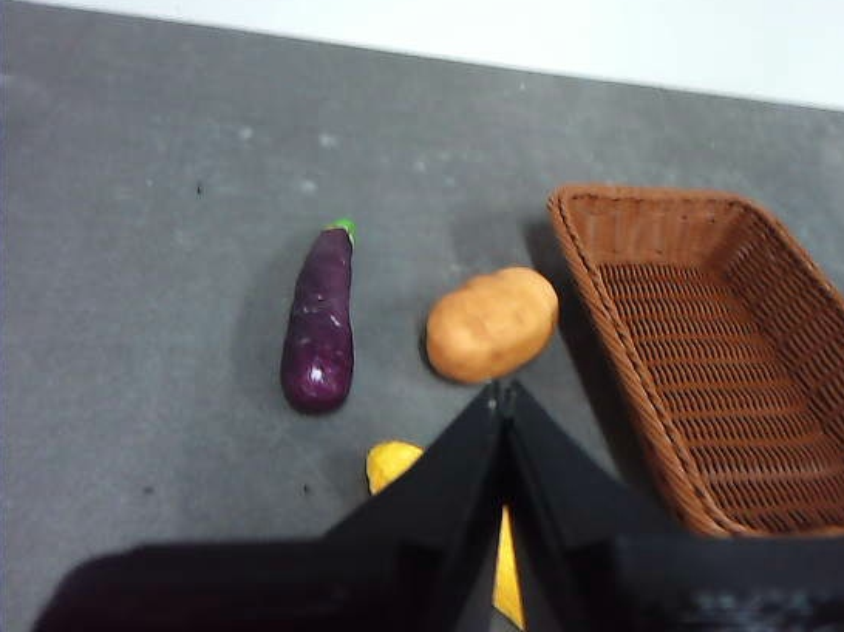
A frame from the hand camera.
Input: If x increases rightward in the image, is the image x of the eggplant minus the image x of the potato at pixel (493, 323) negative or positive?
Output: negative
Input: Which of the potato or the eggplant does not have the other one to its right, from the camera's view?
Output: the potato
